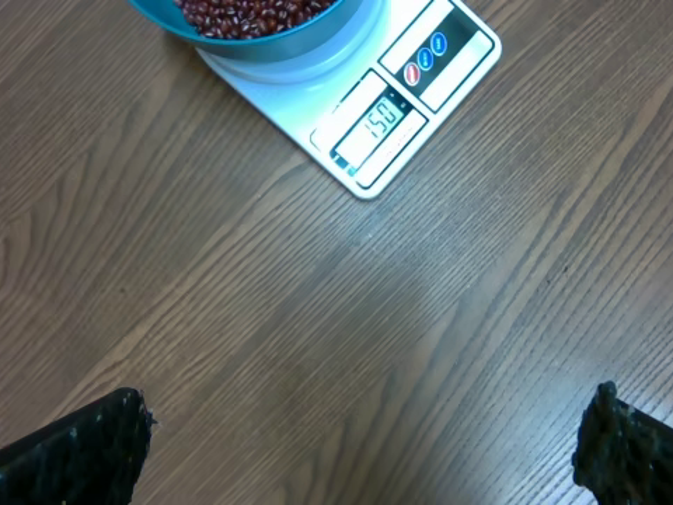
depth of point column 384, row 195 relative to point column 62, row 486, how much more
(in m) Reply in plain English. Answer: The additional distance from the camera to point column 384, row 195, beyond point column 62, row 486, is 0.262 m.
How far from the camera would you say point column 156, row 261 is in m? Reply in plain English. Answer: The camera sees point column 156, row 261 at a depth of 0.354 m.
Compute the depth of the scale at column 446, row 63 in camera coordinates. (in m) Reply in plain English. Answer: The range from the camera to the scale at column 446, row 63 is 0.318 m.
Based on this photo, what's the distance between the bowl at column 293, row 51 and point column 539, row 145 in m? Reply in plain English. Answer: distance from the bowl at column 293, row 51 to point column 539, row 145 is roughly 0.185 m
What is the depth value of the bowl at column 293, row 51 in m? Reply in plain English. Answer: The distance from the camera to the bowl at column 293, row 51 is 0.281 m.
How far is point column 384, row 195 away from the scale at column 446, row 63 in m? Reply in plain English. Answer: In the real scene, point column 384, row 195 and the scale at column 446, row 63 are separated by 0.103 m, point to point.
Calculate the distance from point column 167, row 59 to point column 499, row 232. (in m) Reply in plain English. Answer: Point column 167, row 59 and point column 499, row 232 sit about 0.285 m from each other.
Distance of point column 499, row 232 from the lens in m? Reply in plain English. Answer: Seen from the camera, point column 499, row 232 lies at a depth of 0.324 m.
